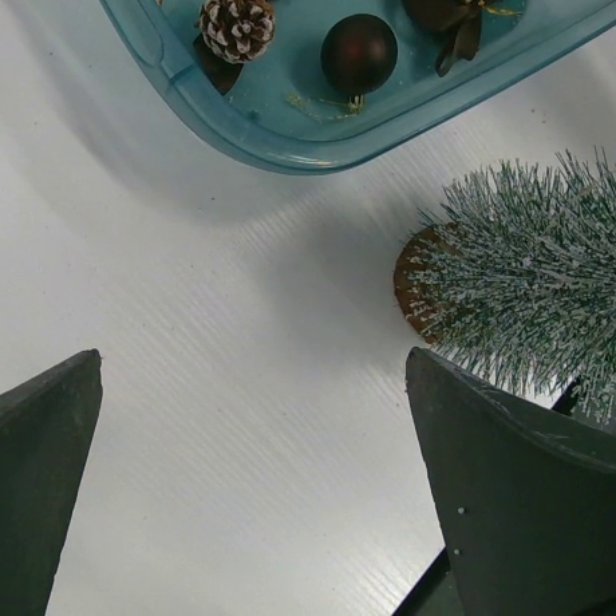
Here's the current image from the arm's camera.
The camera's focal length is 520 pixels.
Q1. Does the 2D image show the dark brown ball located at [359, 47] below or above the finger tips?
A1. Above.

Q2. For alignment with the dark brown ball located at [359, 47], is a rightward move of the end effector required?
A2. Yes.

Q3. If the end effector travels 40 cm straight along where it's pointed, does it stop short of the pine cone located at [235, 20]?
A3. No.

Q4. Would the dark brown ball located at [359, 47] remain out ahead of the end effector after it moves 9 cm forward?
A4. Yes.

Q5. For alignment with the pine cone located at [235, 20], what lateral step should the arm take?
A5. 1 cm to the left.

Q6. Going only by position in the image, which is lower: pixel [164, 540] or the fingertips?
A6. Pixel [164, 540].

